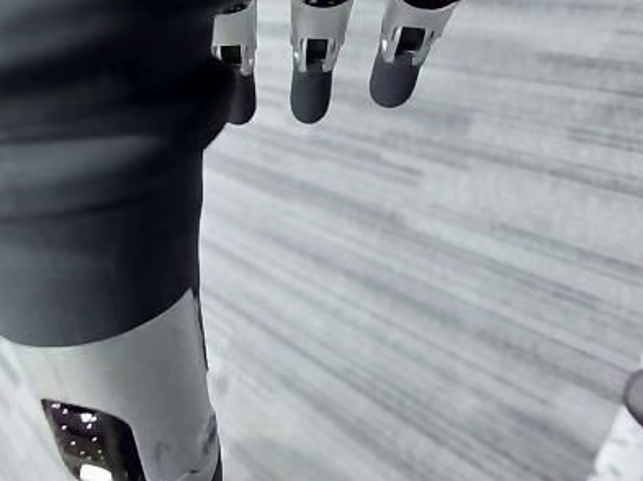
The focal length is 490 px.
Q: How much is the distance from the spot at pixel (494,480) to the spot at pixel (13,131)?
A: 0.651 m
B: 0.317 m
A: A
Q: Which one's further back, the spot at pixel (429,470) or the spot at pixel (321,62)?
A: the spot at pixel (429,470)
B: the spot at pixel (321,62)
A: A
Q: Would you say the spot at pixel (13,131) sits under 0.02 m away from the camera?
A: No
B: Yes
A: A
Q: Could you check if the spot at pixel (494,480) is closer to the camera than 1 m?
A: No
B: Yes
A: B
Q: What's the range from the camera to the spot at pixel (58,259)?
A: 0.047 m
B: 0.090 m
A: A
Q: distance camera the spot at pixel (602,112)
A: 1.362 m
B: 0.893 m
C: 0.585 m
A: C
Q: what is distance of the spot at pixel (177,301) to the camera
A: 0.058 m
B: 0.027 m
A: A
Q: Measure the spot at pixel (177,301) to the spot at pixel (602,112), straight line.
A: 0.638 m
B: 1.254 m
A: A
